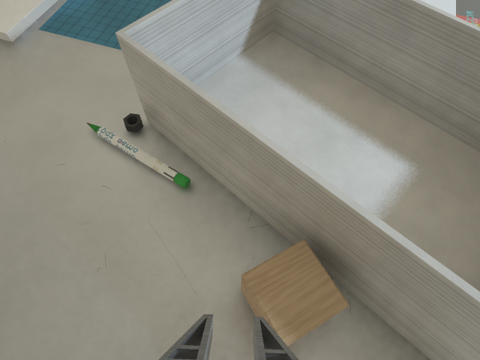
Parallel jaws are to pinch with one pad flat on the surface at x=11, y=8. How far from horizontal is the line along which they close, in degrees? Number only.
90

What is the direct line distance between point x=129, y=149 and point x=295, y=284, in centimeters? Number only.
19.0

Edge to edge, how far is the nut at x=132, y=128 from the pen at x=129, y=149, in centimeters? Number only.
1.1

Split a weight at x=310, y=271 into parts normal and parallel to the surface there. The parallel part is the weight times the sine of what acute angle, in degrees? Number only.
0

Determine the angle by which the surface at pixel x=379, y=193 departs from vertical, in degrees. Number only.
90

